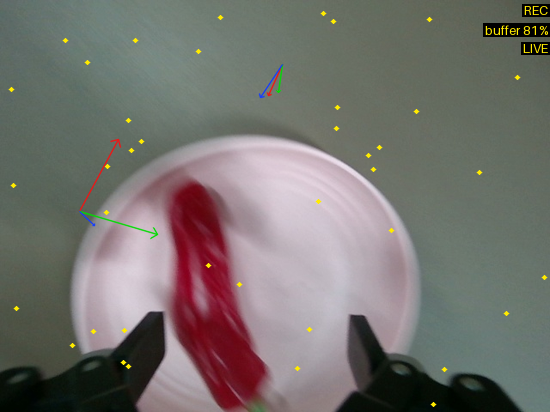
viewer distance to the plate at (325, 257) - 21.1 centimeters
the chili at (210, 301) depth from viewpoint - 18.5 centimeters
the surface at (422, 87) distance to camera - 20.8 centimeters
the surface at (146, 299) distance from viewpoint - 20.2 centimeters
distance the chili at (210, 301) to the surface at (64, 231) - 9.7 centimeters
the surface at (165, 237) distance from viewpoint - 19.5 centimeters
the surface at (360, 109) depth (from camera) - 20.4 centimeters
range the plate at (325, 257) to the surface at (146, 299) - 11.3 centimeters
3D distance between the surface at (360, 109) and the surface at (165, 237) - 14.1 centimeters
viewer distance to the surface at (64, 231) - 19.4 centimeters
